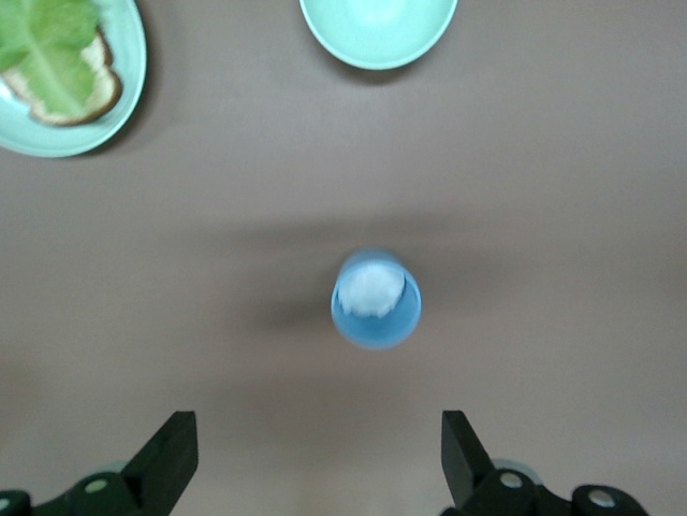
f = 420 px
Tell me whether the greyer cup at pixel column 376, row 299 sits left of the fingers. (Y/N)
N
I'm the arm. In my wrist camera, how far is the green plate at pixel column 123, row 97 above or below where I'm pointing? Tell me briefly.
Roughly 0.201 meters up.
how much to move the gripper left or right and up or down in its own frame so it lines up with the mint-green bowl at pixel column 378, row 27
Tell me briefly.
Go 0.039 meters to the right and 0.261 meters up.
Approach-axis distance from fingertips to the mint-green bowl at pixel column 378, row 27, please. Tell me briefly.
About 0.246 meters along the axis.
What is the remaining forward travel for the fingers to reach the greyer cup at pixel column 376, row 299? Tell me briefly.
That'd be 0.282 meters.
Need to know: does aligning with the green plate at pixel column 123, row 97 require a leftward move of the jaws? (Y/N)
Y
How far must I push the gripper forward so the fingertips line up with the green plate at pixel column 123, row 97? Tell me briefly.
Close to 0.253 meters.
